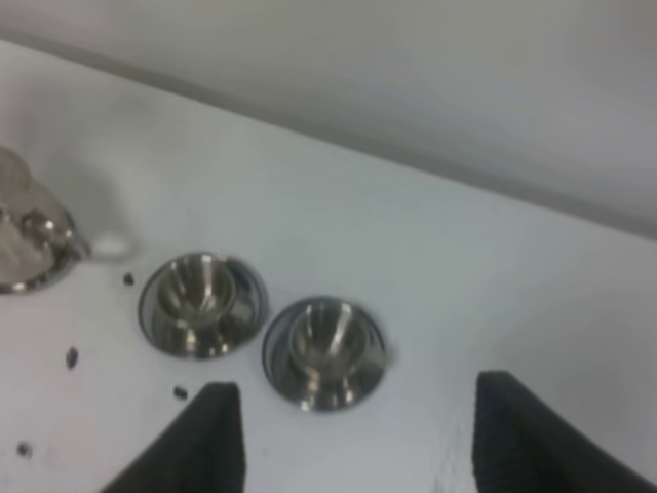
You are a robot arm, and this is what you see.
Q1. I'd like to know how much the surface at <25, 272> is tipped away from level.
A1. 72 degrees

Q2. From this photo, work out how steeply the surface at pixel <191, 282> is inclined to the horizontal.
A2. 30 degrees

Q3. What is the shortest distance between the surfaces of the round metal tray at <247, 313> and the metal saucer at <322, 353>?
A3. 1.0 centimetres

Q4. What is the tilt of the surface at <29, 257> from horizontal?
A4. 82 degrees

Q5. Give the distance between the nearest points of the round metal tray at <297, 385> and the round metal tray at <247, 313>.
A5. 1.0 centimetres

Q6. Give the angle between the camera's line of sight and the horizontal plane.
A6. 58 degrees

